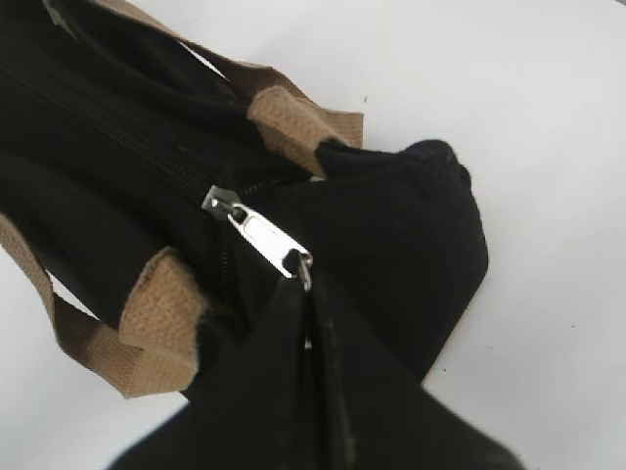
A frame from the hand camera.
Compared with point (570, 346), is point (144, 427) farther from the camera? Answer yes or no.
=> yes
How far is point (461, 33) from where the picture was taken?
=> I'd say 33.5 cm.
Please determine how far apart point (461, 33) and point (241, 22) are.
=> They're about 17.2 cm apart.
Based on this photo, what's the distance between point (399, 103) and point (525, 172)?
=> Best guess: 9.4 cm.
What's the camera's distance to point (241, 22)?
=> Maybe 38.9 cm.
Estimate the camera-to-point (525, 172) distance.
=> 29.7 cm, roughly.
